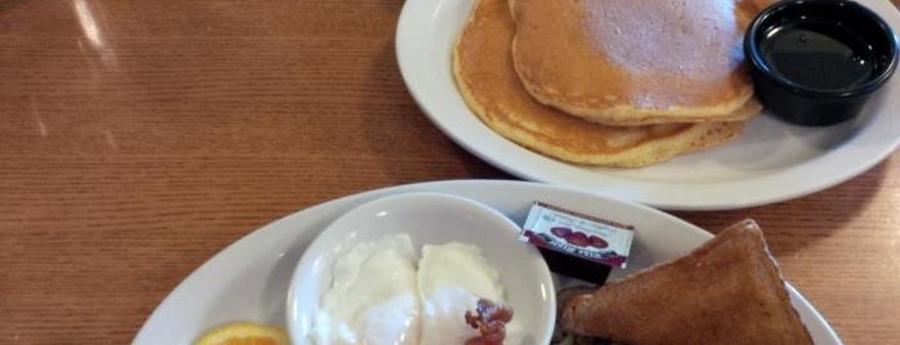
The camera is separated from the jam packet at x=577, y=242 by 527 mm.
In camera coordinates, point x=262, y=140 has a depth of 605 mm.
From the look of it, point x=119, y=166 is 596 mm from the camera.
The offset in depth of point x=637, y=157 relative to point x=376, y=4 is -90 mm.
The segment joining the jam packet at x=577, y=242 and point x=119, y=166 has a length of 200 mm.
